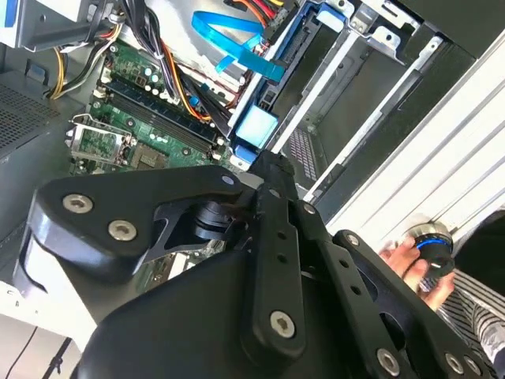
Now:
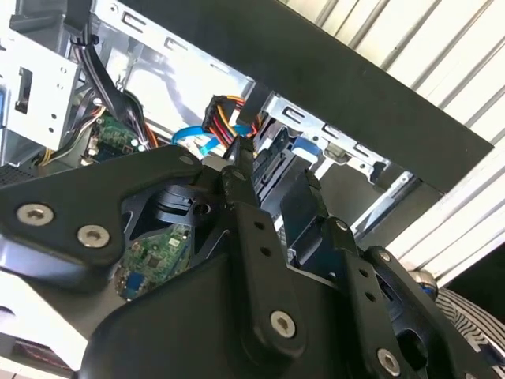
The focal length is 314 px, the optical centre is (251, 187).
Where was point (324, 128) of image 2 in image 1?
out of view
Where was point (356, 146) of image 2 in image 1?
[384, 3]
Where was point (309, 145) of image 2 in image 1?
[335, 13]
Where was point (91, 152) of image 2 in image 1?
[103, 80]
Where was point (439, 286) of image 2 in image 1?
[455, 239]
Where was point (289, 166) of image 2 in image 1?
[313, 42]
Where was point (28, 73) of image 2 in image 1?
out of view
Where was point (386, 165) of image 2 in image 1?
[414, 29]
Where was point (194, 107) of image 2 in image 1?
hidden
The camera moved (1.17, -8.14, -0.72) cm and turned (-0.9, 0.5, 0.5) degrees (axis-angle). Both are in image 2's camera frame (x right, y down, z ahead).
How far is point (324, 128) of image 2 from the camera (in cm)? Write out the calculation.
In image 1: out of view, so can't triangulate
Depth by eye ~ 17.2 cm
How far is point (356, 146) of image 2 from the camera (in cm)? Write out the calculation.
In image 1: (384, 3)
Lens distortion: small
Corrected for the turn = (384, 3) rotated by (0.9, -0.5, -0.5) degrees = (380, -4)
Parallax in y = -4 - 146 = -150 px
Pixels from centre = -4 - 187 = -191 px
Depth = (focal length * move down - pixels from centre * move ahead) / parallax = (314 * (-8.14) - (-191) * (-0.72)) / (-150) = (-2555.96 - 137.52) / (-150) = -2693.48 / (-150) = 18.0 cm
